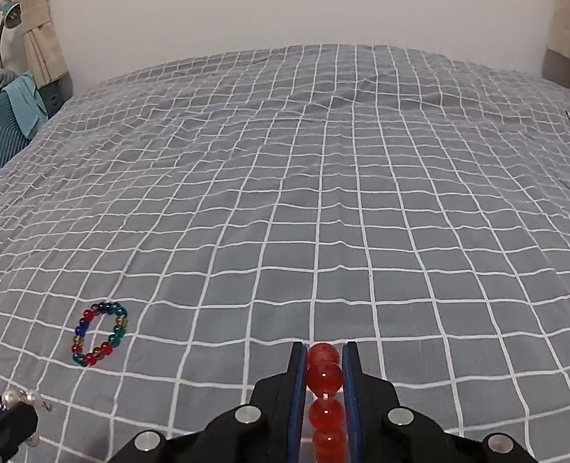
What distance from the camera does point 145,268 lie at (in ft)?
1.01

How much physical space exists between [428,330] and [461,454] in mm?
176

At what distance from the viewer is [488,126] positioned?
0.55m

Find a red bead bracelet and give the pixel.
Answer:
(325, 405)

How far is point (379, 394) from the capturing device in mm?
80

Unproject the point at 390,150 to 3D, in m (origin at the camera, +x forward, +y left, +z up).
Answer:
(0.481, -0.161, 0.131)

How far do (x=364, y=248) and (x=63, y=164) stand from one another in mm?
704

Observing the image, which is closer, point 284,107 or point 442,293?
point 442,293

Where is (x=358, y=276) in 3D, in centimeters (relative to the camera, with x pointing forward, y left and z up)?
(27.2, -6.2, -3.8)

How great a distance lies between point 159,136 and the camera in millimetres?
623

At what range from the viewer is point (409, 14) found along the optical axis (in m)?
0.77

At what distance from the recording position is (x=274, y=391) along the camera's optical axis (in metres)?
0.09

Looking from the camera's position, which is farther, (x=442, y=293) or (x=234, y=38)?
(x=234, y=38)

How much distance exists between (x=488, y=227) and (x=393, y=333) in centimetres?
19.1

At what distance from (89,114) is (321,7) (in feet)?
2.46

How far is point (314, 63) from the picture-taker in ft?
2.54

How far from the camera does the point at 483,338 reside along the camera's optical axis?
20.3 cm

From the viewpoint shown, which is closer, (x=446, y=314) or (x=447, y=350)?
(x=447, y=350)
